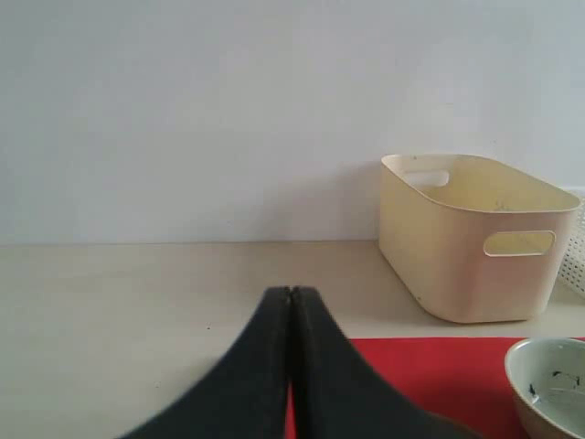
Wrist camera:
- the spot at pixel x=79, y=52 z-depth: 57.8 cm
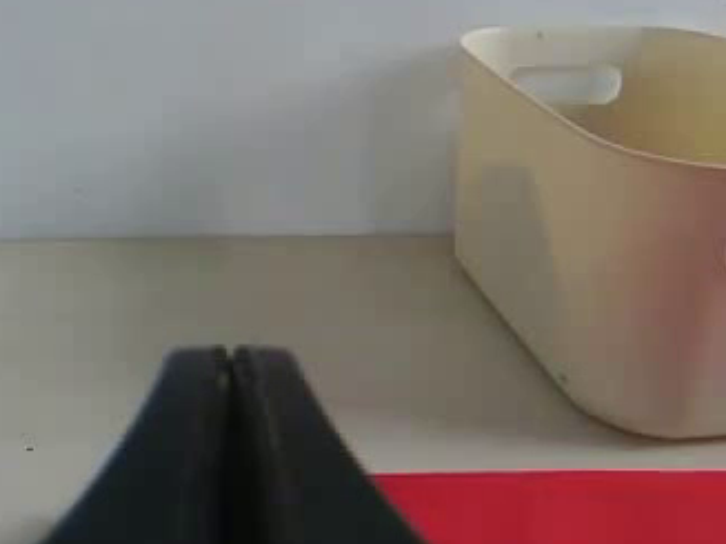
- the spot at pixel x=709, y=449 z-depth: 54.5 cm
